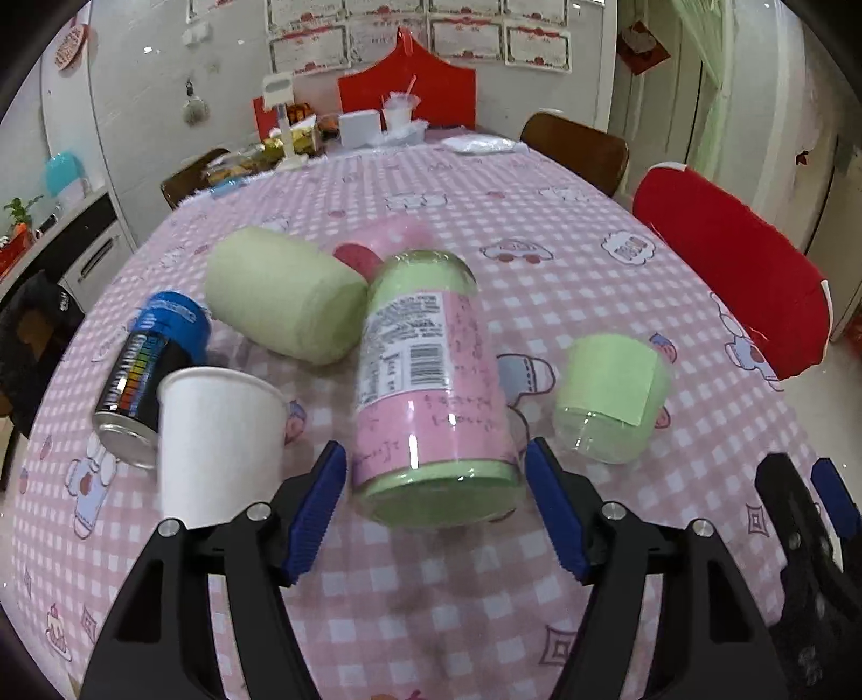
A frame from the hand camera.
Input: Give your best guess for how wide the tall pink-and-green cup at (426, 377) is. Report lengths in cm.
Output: 5.8 centimeters
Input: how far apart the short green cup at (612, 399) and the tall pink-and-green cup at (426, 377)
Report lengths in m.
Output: 0.084 meters
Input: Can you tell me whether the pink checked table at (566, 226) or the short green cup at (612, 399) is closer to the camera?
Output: the short green cup
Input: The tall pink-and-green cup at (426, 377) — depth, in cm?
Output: 12.1 centimeters
